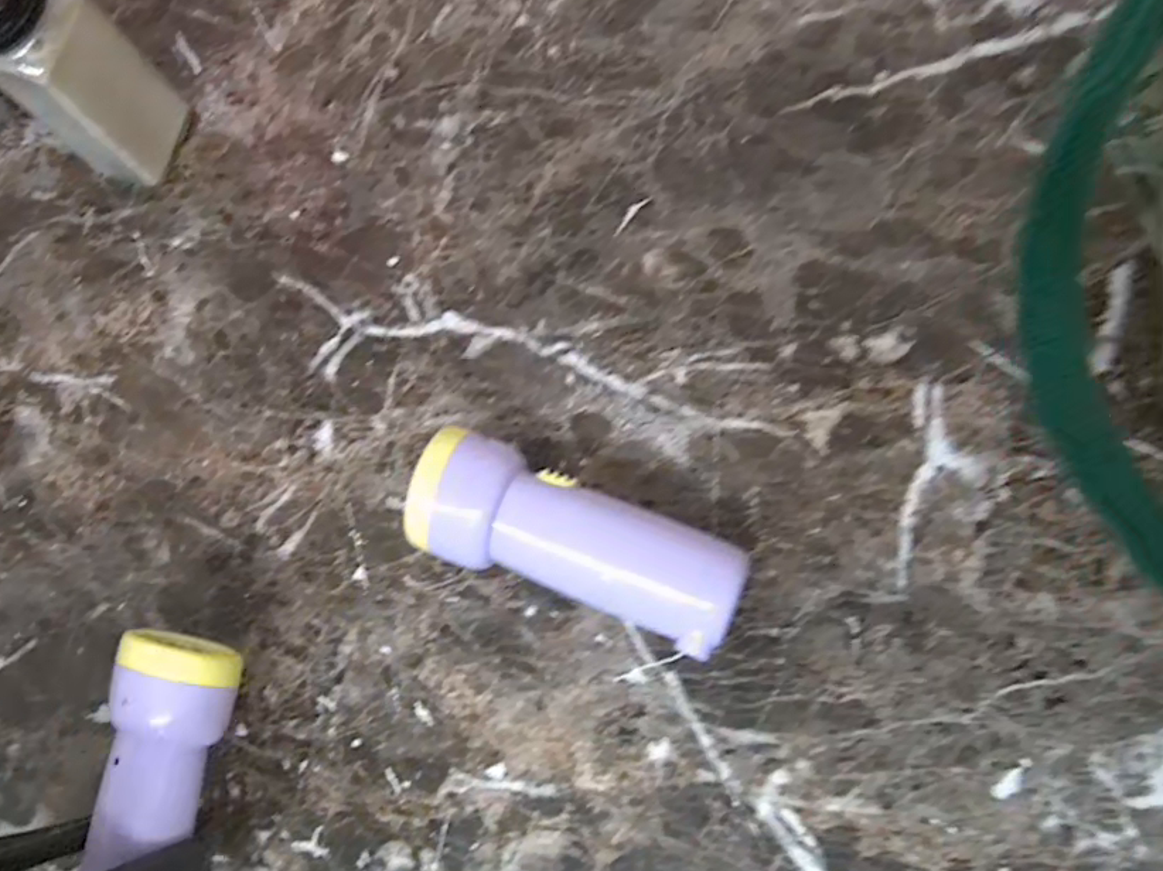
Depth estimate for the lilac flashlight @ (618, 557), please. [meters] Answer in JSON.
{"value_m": 0.326}

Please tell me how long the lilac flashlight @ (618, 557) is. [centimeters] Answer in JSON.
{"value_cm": 11.8}

